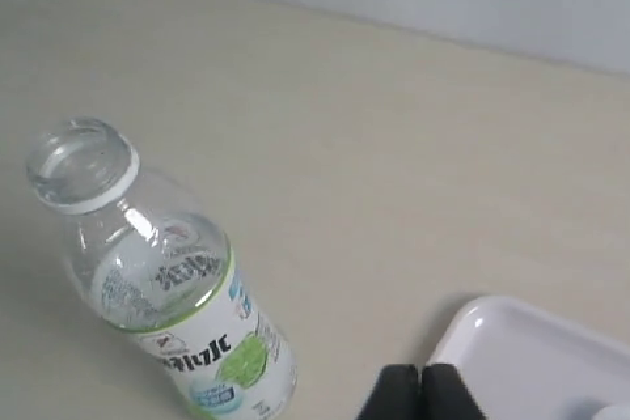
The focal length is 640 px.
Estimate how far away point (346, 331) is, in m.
0.453
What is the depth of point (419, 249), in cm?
49.0
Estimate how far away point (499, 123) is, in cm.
56.1
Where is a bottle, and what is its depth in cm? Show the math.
Pixel: (151, 264)
Opposite edges: (108, 322), (215, 224)
Span in pixels = sqrt((215 - 108)^2 + (322 - 224)^2) = 145 px
True span ≈ 6.6 cm
Depth = focal length * true span / span in pixels = 640 * 6.6 / 145 = 29.1 cm
